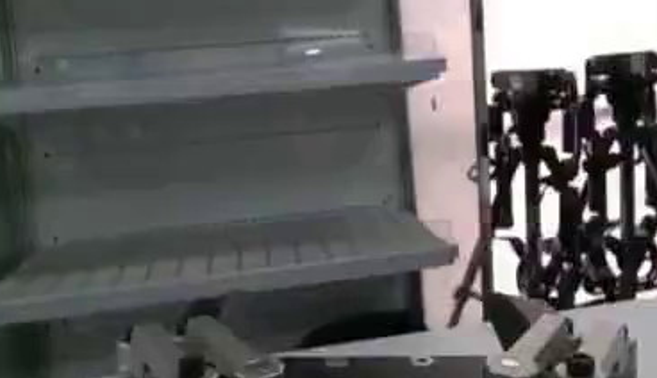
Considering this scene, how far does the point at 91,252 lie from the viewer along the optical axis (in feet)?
4.232

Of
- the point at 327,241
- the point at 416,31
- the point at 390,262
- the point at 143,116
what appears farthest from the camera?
the point at 416,31

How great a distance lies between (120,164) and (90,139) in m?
0.088

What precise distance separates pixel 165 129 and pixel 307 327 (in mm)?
589

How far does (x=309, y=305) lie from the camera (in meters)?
1.464

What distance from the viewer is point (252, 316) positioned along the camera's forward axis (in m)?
1.442

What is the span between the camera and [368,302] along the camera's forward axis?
149.3cm

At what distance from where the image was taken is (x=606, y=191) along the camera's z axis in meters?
1.331

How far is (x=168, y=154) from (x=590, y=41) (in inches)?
50.92

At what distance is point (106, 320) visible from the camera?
1.387 meters

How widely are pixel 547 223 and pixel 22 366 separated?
1255mm

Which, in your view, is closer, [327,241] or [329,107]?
[327,241]

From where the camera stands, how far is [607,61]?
1.306 metres

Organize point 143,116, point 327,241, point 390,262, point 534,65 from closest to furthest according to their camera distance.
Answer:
point 390,262
point 327,241
point 143,116
point 534,65

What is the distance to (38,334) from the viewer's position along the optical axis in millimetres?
1361

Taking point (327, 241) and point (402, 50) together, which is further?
point (402, 50)

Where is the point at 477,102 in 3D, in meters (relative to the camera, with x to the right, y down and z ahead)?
(0.257, -0.150, 1.009)

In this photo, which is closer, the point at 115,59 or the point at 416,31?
the point at 115,59

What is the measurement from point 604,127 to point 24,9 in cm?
139.3

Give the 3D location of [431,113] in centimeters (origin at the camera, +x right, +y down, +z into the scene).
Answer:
(26.4, -19.7, 151.1)

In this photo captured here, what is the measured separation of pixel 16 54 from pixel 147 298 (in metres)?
0.679

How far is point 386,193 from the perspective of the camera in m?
1.489

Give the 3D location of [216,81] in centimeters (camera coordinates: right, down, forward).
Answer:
(-19.6, -19.1, 102.9)
